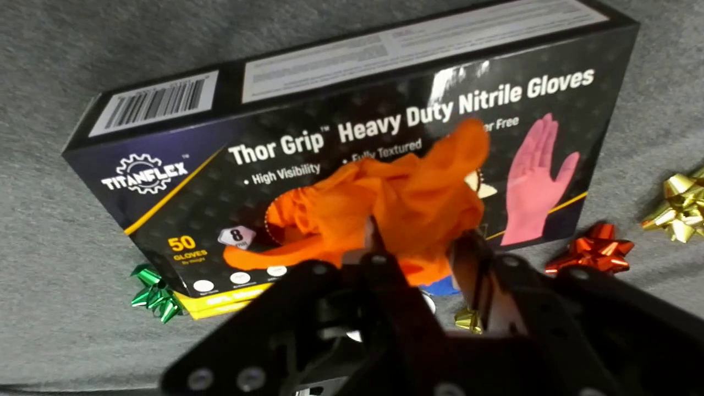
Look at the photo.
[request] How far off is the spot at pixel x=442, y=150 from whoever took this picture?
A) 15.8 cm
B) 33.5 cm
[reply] A) 15.8 cm
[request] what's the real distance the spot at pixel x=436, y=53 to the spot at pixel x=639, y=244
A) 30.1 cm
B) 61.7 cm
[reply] A) 30.1 cm
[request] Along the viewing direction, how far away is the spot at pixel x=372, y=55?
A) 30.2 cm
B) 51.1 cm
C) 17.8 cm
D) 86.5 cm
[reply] C) 17.8 cm
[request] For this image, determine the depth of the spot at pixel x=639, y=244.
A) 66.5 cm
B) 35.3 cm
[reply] B) 35.3 cm
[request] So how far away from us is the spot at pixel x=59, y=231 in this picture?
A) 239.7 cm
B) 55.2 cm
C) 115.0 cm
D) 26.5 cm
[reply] D) 26.5 cm
